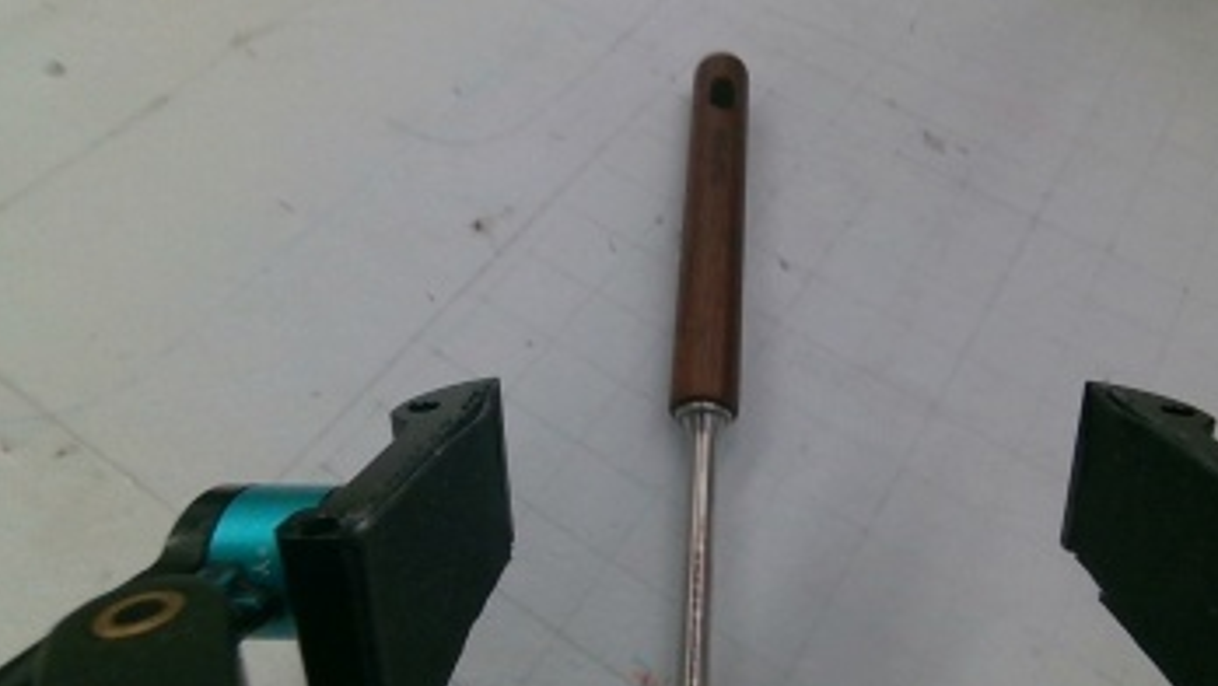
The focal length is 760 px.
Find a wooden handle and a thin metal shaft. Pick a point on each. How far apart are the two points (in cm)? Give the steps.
Wooden handle: at (712, 271), depth ≈ 20.0 cm
Thin metal shaft: at (701, 418), depth ≈ 18.4 cm
Gap across the image ≈ 3.8 cm
Depth gap = 20.0 − 18.4 = 1.6 cm
Distance = √(gap across the image² + depth gap²) = √(3.8² + 1.6²) = 4.1 cm
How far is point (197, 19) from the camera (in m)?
0.258
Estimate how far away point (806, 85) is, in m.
0.259
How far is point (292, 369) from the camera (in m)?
0.196
